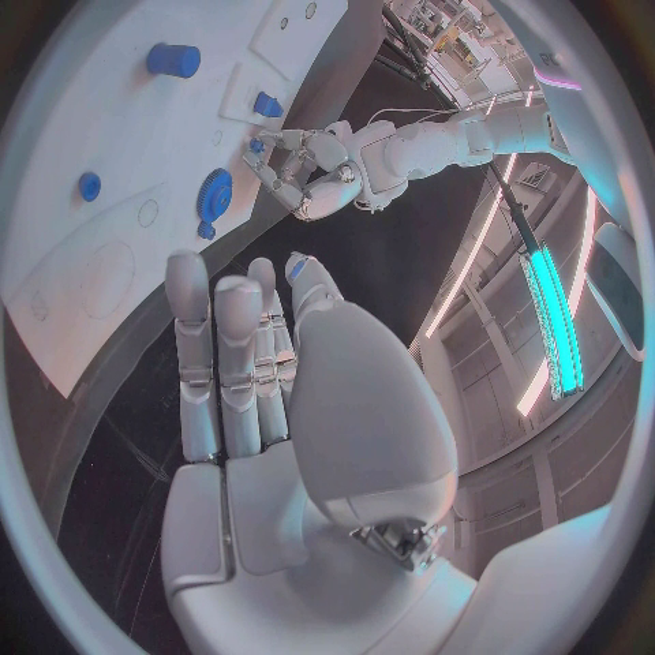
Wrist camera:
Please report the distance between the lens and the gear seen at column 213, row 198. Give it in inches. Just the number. 7.5
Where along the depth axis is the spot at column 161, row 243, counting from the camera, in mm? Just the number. 156
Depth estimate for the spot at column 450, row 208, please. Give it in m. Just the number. 0.811
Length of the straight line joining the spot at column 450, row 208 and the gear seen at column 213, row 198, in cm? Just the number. 114.9
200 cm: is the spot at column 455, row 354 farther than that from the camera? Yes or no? Yes.
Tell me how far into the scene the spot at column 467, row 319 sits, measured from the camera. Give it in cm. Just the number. 244.5
